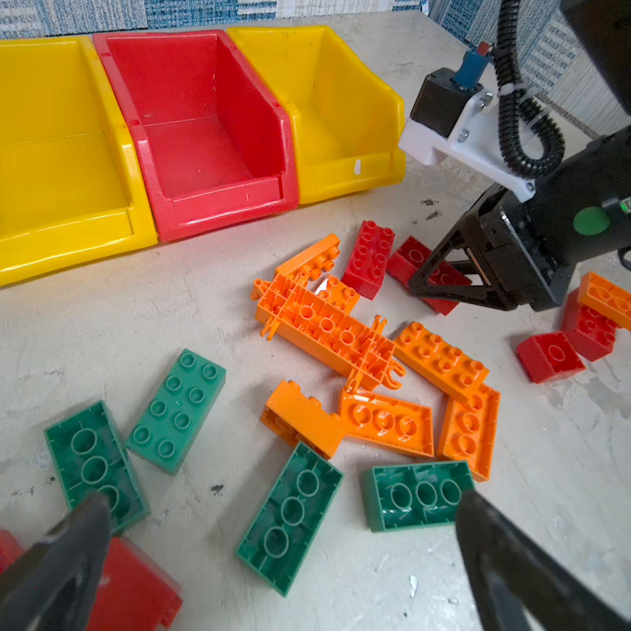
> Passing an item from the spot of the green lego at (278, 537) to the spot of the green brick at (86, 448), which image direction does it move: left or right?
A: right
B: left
B
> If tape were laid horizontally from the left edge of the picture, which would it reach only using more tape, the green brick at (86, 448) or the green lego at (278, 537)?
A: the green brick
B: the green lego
B
